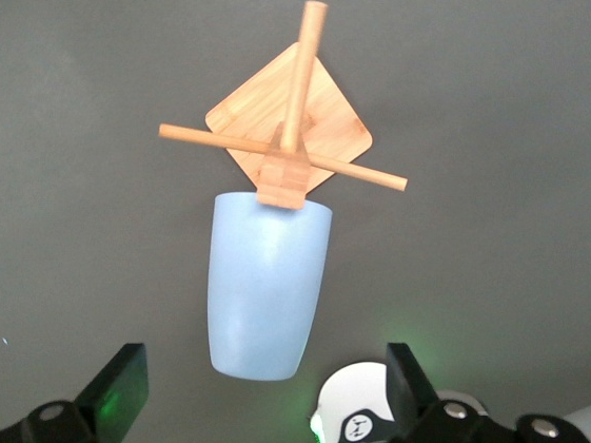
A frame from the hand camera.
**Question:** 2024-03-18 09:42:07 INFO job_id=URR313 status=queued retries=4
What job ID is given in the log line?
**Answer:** URR313

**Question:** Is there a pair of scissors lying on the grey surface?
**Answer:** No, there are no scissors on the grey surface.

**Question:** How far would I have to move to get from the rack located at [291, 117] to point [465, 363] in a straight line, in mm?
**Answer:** 577 mm

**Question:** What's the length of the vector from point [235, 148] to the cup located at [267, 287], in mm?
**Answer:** 121 mm

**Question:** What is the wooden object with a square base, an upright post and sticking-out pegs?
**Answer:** It looks like a wooden rack for hanging mugs.

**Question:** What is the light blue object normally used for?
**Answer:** Holding drinks

